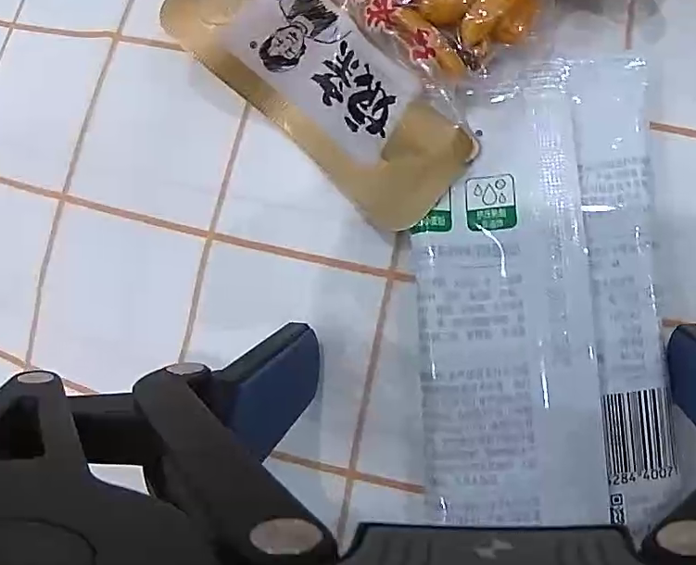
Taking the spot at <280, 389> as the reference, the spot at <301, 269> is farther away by 4 cm.
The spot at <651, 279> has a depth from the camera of 14 cm.
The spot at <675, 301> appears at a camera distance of 15 cm.
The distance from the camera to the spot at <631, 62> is 16 cm.
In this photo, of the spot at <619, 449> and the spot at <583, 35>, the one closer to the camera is the spot at <619, 449>.
